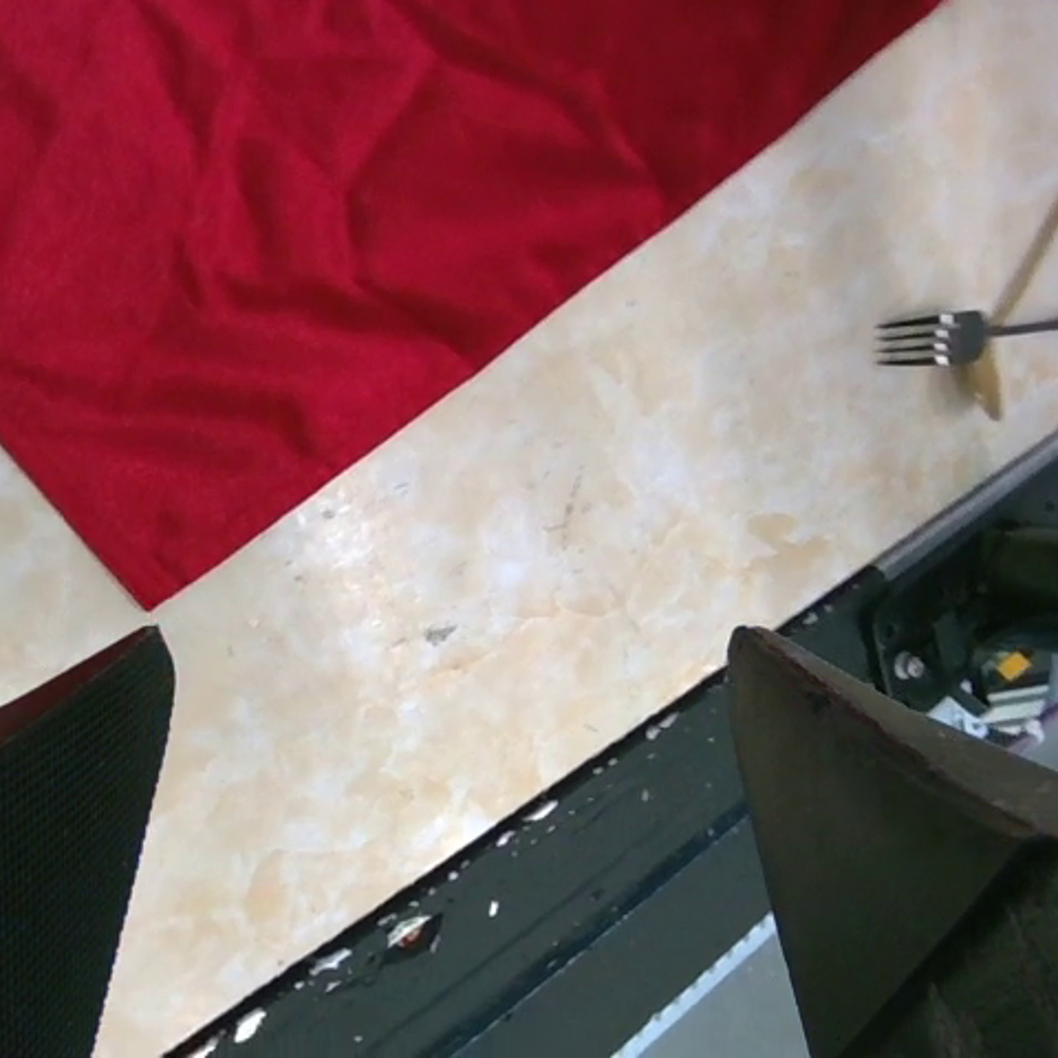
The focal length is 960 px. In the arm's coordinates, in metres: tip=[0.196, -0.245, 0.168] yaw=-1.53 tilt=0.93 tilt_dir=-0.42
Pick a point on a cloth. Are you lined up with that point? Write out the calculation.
Cloth: pixel (210, 219)
Spot straight below the gripper: (184, 564)
Gap right in the picture ≈ 0.007 m
Gap up in the picture ≈ 0.100 m
Picture right, in the arm's axes = (cos(yaw), sin(yaw)) = (cos(-1.53), sin(-1.53)) = (0.041, -0.999)
Picture up, in the arm's axes = (-sin(yaw), cos(yaw)) = (0.999, 0.041)
Move = gap right × picture right + gap up × picture up = 0.007 × (0.041, -0.999) + 0.100 × (0.999, 0.041) = (0.100, -0.003) m
Goal = tip + move = (0.196, -0.245) + (0.100, -0.003) = (0.296, -0.248) m
Distance to move = √(0.100² + (-0.003)²) = 0.100 m
Lined up (within 0.02 m)? 0.100 ≥ 0.02, so no
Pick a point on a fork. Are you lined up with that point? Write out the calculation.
Fork: pixel (931, 340)
Spot straight below the gripper: (184, 564)
Gap right in the picture ≈ 0.338 m
Gap up in the picture ≈ 0.087 m
Picture right, in the arm's axes = (cos(yaw), sin(yaw)) = (cos(-1.53), sin(-1.53)) = (0.041, -0.999)
Picture up, in the arm's axes = (-sin(yaw), cos(yaw)) = (0.999, 0.041)
Move = gap right × picture right + gap up × picture up = 0.338 × (0.041, -0.999) + 0.087 × (0.999, 0.041) = (0.101, -0.334) m
Goal = tip + move = (0.196, -0.245) + (0.101, -0.334) = (0.297, -0.579) m
Distance to move = √(0.101² + (-0.334)²) = 0.349 m
Lined up (within 0.02 m)? 0.349 ≥ 0.02, so no
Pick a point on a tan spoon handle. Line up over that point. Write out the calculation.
Tan spoon handle: pixel (981, 373)
Spot straight below the gripper: (184, 564)
Gap right in the picture ≈ 0.374 m
Gap up in the picture ≈ 0.074 m
Picture right, in the arm's axes = (cos(yaw), sin(yaw)) = (cos(-1.53), sin(-1.53)) = (0.041, -0.999)
Picture up, in the arm's axes = (-sin(yaw), cos(yaw)) = (0.999, 0.041)
Move = gap right × picture right + gap up × picture up = 0.374 × (0.041, -0.999) + 0.074 × (0.999, 0.041) = (0.089, -0.371) m
Goal = tip + move = (0.196, -0.245) + (0.089, -0.371) = (0.285, -0.616) m
Distance to move = √(0.089² + (-0.371)²) = 0.382 m
Lined up before moving (within 0.02 m)? 0.382 ≥ 0.02, so no
